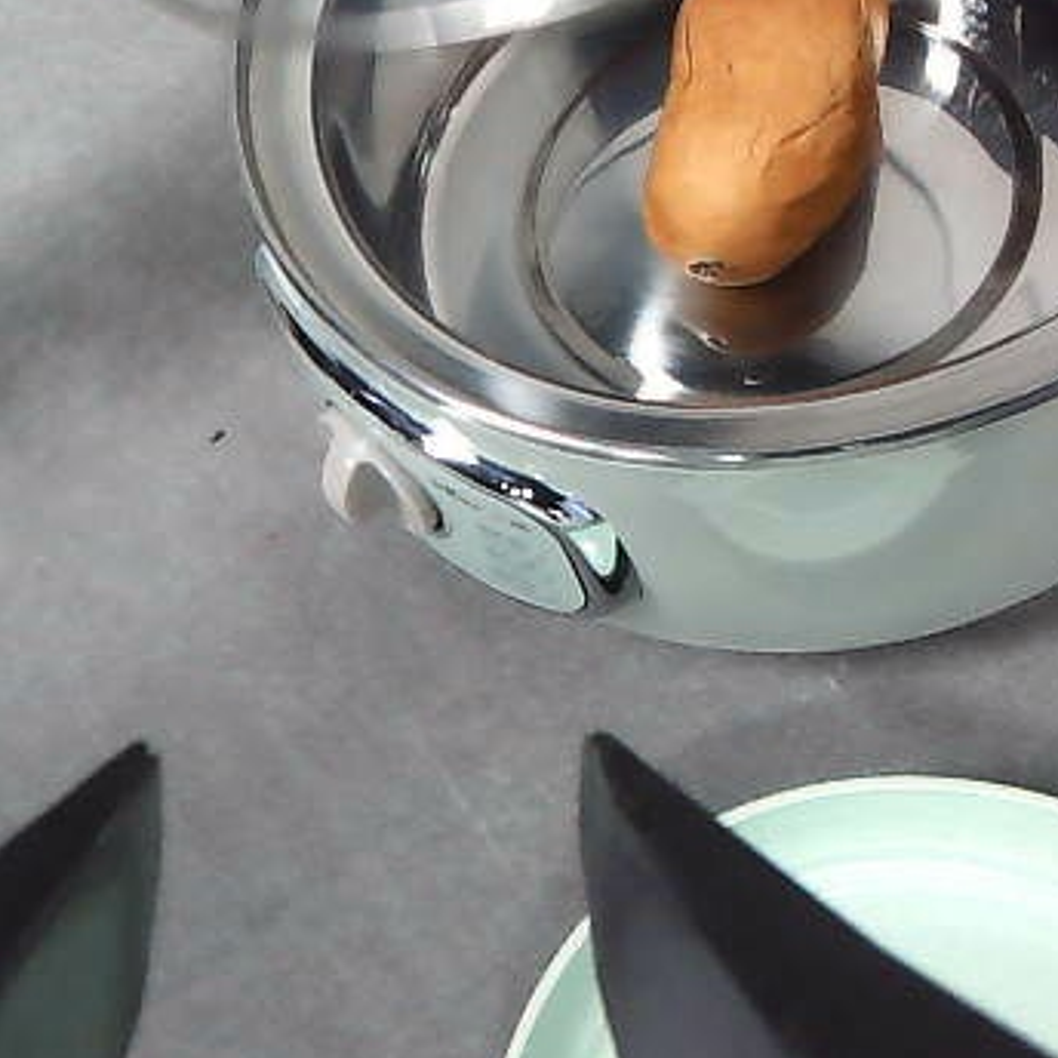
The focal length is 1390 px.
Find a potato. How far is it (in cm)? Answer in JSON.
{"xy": [764, 149], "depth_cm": 32.4}
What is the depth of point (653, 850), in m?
0.10
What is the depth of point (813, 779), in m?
0.36
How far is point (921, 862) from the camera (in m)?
0.33
